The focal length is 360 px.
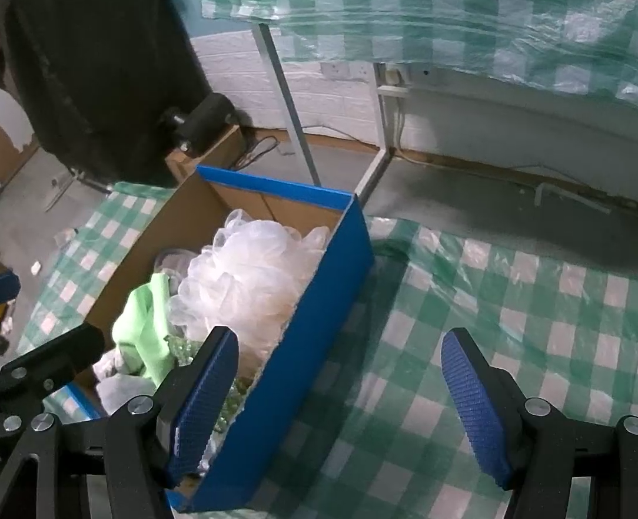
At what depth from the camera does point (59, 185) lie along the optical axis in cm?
147.3

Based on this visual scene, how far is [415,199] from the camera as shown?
3.021 ft

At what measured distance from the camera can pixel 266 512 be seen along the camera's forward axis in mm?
279

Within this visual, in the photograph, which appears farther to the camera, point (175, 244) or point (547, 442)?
point (175, 244)

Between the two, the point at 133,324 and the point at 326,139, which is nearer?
the point at 133,324

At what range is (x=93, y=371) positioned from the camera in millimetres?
345

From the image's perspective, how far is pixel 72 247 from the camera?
0.567 metres

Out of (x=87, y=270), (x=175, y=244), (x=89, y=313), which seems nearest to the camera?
(x=89, y=313)

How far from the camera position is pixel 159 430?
0.238ft

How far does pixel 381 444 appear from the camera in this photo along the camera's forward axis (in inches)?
11.54

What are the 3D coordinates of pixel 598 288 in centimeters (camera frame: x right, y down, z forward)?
(30.2, 3.6, 30.8)

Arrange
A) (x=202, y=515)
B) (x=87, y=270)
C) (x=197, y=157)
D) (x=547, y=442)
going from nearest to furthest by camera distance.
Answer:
(x=547, y=442), (x=202, y=515), (x=87, y=270), (x=197, y=157)

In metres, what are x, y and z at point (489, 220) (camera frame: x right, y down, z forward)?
(0.424, -0.095, 0.830)

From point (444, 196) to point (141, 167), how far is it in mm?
937

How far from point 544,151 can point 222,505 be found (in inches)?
36.95

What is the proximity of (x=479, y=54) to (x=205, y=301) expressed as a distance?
1.139 ft

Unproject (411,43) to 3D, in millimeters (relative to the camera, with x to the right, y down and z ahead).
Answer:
(96, -228, 328)

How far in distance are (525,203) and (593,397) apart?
680mm

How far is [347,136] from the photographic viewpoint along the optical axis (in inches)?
42.12

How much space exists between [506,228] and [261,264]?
2.379 feet

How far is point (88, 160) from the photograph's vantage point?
1.007 meters

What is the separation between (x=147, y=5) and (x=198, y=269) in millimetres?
1006

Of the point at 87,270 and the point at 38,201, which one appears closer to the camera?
the point at 87,270
